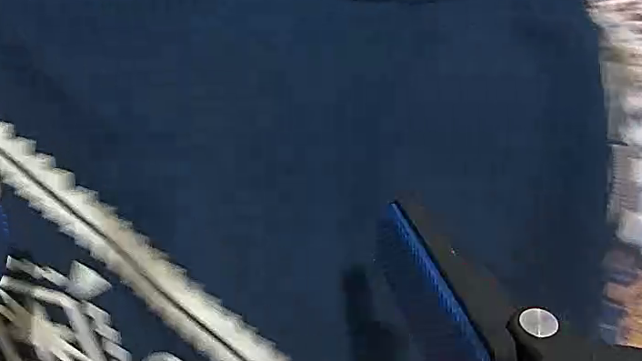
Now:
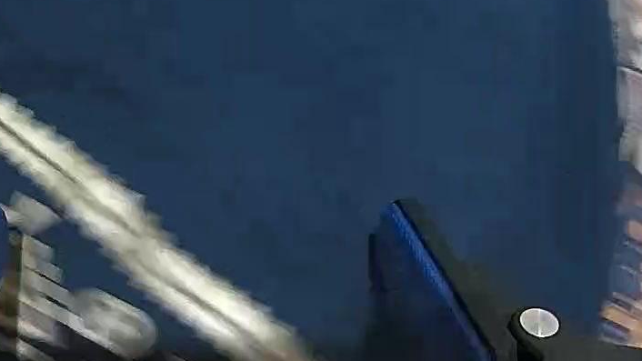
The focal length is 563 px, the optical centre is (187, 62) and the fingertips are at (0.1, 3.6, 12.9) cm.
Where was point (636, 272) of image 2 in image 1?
[614, 327]
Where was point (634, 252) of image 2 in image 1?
[612, 309]
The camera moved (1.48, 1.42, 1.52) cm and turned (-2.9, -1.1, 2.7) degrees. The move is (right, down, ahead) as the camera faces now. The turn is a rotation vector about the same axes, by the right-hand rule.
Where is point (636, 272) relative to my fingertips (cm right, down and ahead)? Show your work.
Match in image 1: (614, 327)
Lens distortion: too large to triangulate
Depth by eye ≈ 14.7 cm
Right of the camera ≈ 16.6 cm
Down from the camera ≈ 7.7 cm
Offset = (right, down, depth) - fingertips = (16.6, 7.7, 14.7) - (0.1, 3.6, 12.9) = (16.5, 4.1, 1.8) cm
If I closed now, would that point be between the fingertips? no
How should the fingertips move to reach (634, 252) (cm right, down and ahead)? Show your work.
Match in image 1: (612, 309)
Lens distortion: too large to triangulate
Depth by eye ≈ 15.0 cm
Right of the camera ≈ 16.5 cm
Down from the camera ≈ 7.0 cm
Offset = (right, down, depth) - fingertips = (16.5, 7.0, 15.0) - (0.1, 3.6, 12.9) = (16.4, 3.4, 2.1) cm
If I closed now, would that point be between the fingertips? no
